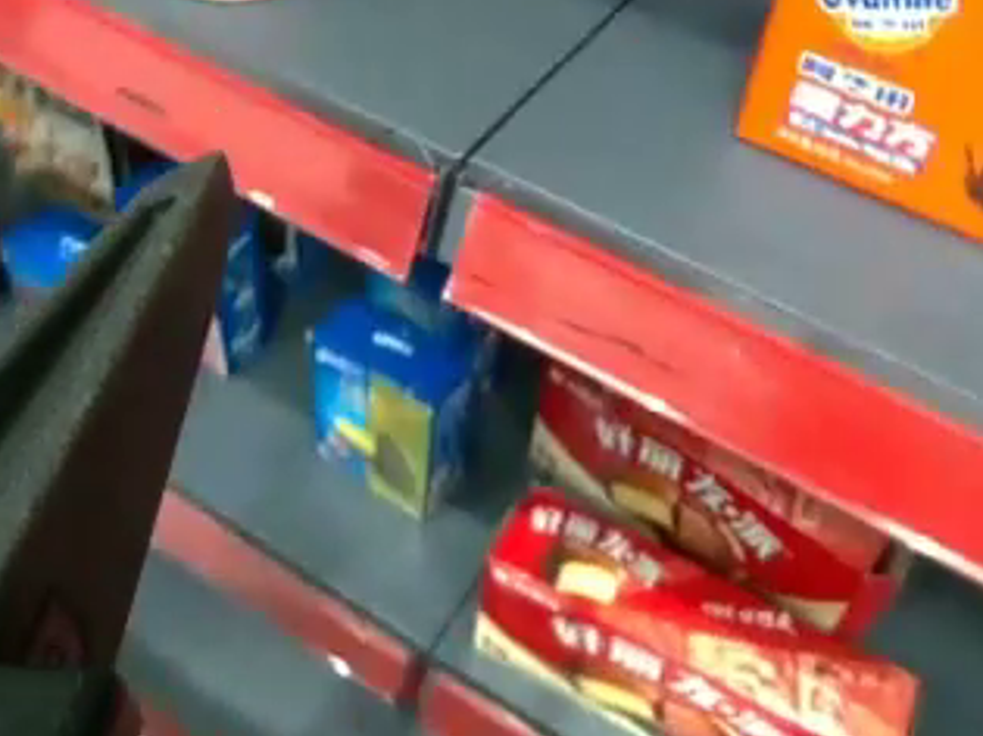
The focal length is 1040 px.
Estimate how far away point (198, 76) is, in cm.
37.3
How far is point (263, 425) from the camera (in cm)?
74.4
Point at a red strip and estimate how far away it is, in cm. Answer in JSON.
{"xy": [338, 188], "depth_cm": 36.6}
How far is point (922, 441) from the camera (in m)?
0.31
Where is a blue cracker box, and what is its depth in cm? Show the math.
Position in the image: (394, 369)
Edges: (317, 400), (469, 414)
Size in pixels = √((469 − 317)² + (414 − 400)²) = 153 px
True size ≈ 10.0 cm
Distance = focal length × true size ÷ size in pixels = 1040 × 10.0 ÷ 153 = 68.0 cm
